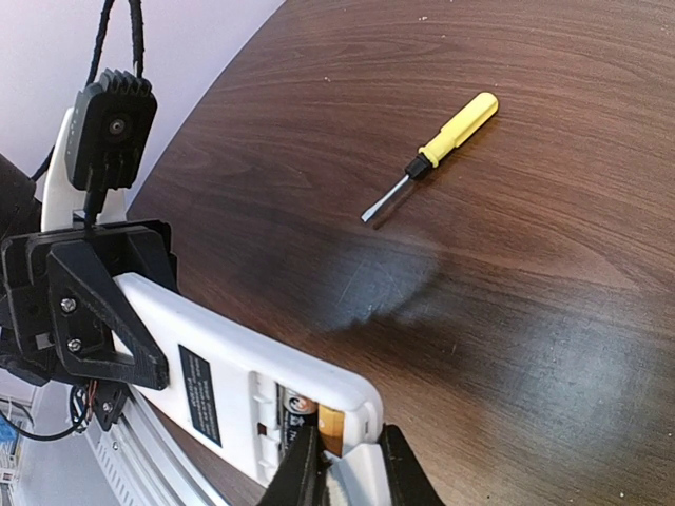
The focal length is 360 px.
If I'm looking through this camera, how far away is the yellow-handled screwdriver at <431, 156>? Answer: I'd estimate 25.4 centimeters.
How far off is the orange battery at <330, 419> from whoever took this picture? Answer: Around 7.9 centimeters.
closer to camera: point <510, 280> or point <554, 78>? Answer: It's point <510, 280>.
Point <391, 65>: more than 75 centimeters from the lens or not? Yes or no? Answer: no
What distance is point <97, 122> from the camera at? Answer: 11.8 centimeters.
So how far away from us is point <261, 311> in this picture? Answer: Depth: 28.8 centimeters.
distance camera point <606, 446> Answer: 13.8 centimeters or so.
